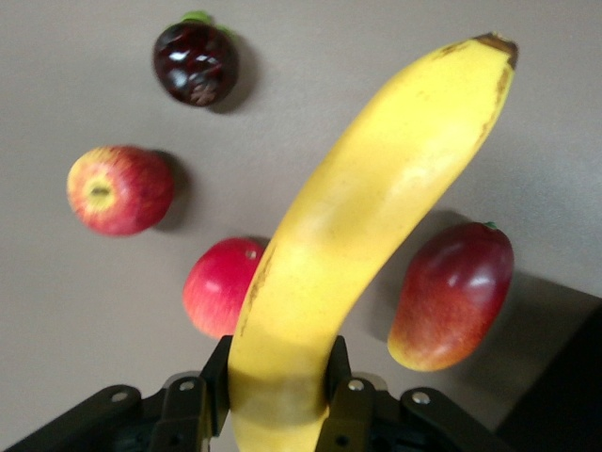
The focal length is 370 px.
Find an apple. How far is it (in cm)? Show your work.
Location: (119, 189)
Edges: (120, 146), (120, 235)
Size in the image = 235 − 146 = 89 px
Real size ≈ 6.8 cm
Depth = focal length × real size / size in the image = 370 × 6.8 / 89 = 28.3 cm
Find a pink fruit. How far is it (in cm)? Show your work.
Location: (227, 288)
Edges: (200, 330), (235, 237)
Size in the image = √((235 − 200)² + (330 − 237)²) = 99 px
Real size ≈ 7.5 cm
Depth = focal length × real size / size in the image = 370 × 7.5 / 99 = 28.0 cm
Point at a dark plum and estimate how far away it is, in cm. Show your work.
Location: (197, 62)
Edges: (158, 78), (235, 47)
Size in the image = √((235 − 158)² + (78 − 47)²) = 83 px
Real size ≈ 5.9 cm
Depth = focal length × real size / size in the image = 370 × 5.9 / 83 = 26.3 cm
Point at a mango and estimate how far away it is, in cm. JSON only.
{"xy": [454, 294], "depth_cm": 23.6}
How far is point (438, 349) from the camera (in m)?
0.253
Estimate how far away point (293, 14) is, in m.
0.274
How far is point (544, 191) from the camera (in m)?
0.264
